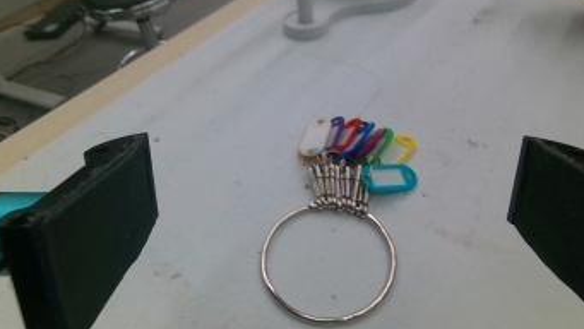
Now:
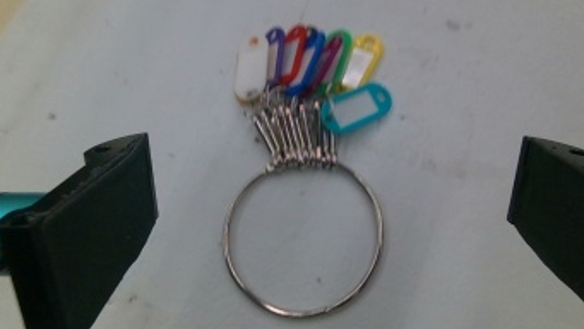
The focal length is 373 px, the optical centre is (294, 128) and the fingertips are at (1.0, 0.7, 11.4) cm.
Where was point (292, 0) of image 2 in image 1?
[353, 105]
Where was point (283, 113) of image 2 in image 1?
[332, 168]
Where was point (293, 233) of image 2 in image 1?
[320, 257]
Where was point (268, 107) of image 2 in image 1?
[321, 163]
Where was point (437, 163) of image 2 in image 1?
[448, 232]
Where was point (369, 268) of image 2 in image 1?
[378, 297]
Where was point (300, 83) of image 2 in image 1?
[350, 150]
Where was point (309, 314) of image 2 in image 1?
[320, 319]
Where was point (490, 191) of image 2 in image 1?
[489, 260]
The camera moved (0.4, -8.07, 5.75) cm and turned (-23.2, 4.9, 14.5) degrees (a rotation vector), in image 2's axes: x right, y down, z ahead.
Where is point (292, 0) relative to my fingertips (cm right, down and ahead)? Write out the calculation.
In image 1: (353, 105)
Lens distortion: small
Without the rotation = (353, 105) rotated by (23.2, -4.9, -14.5) degrees = (297, -69)
Shift in y = -69 - 0 = -69 px
Pixels from centre = -69 - 128 = -197 px
Depth = (focal length * move down - pixels from centre * move ahead) / shift = (373 * (-8.07) - (-197) * 5.75) / (-69) = (-3010.11 - (-1132.75)) / (-69) = -1877.36 / (-69) = 27.2 cm
Right of the camera = (x - centre x) * depth / focal length = (292 - 294) * 27.2 / 373 = -0.1 cm
Down from the camera = (y - centre y) * depth / focal length = (0 - 128) * 27.2 / 373 = -9.3 cm
From the fingertips = (right, down, depth) - fingertips = (-0.1, -9.3, 27.2) - (1.0, 0.7, 11.4) = (-1.1, -10.0, 15.8) cm
If I closed now, would that point be between the fingertips? no
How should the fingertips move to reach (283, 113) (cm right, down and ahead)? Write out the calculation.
In image 1: (332, 168)
Lens distortion: small
Without the rotation = (332, 168) rotated by (23.2, -4.9, -14.5) degrees = (290, 8)
Shift in y = 8 - 113 = -105 px
Pixels from centre = 8 - 128 = -120 px
Depth = (focal length * move down - pixels from centre * move ahead) / shift = (373 * (-8.07) - (-120) * 5.75) / (-105) = (-3010.11 - (-690)) / (-105) = -2320.11 / (-105) = 22.1 cm
Right of the camera = (x - centre x) * depth / focal length = (283 - 294) * 22.1 / 373 = -0.7 cm
Down from the camera = (y - centre y) * depth / focal length = (113 - 128) * 22.1 / 373 = -0.9 cm
From the fingertips = (right, down, depth) - fingertips = (-0.7, -0.9, 22.1) - (1.0, 0.7, 11.4) = (-1.7, -1.6, 10.7) cm
If I closed now, would that point be between the fingertips? no
